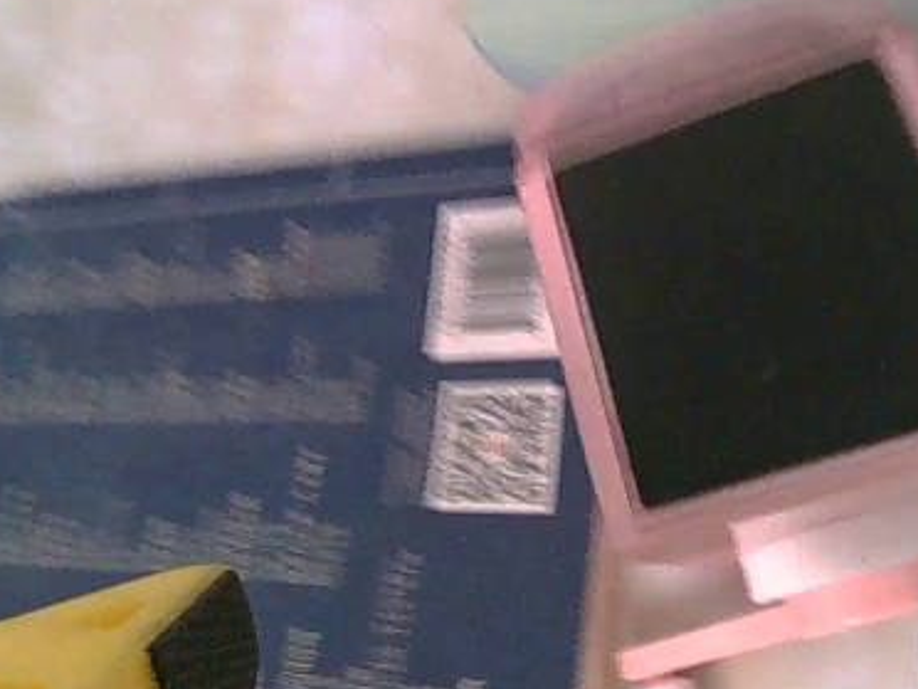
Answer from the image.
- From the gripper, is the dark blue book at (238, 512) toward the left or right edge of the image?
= left
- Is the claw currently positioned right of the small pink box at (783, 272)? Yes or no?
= no
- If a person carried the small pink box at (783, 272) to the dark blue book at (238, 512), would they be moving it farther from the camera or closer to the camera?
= farther
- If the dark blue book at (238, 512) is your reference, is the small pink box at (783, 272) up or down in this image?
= up
